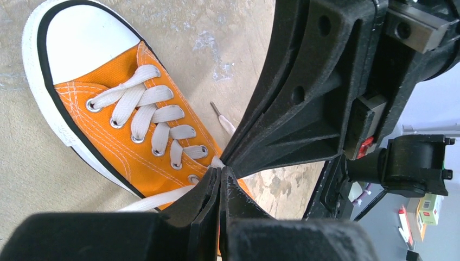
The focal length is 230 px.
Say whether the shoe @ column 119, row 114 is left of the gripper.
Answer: Yes.
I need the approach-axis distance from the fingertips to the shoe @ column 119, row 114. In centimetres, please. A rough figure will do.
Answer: 3 cm.
